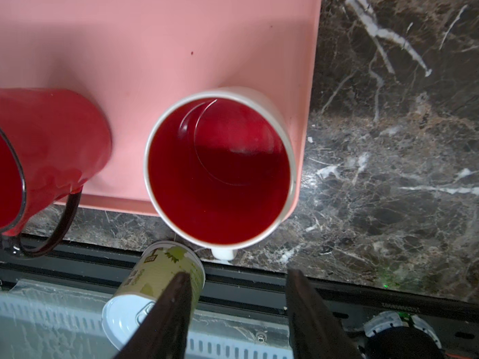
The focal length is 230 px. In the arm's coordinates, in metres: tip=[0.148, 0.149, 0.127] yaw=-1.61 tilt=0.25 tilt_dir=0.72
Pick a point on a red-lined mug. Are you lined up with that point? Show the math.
Red-lined mug: at (17, 156)
Going straight down, the gripper lands at: (248, 230)
Gap right in the picture ≈ -0.135 m
Gap up in the picture ≈ 0.036 m
Picture right, in the arm's axes = (cos(yaw), sin(yaw)) = (cos(-1.61), sin(-1.61)) = (-0.039, -0.999)
Picture up, in the arm's axes = (-sin(yaw), cos(yaw)) = (0.999, -0.039)
Move = gap right * picture right + gap up * picture up = -0.135 * (-0.039, -0.999) + 0.036 * (0.999, -0.039) = (0.041, 0.133) m
New position = tip + move = (0.148, 0.149) + (0.041, 0.133) = (0.189, 0.282) m
Distance to move = sqrt(0.041^2 + 0.133^2) = 0.139 m
Lined up (within 0.02 m)? 0.139 >= 0.02, so no
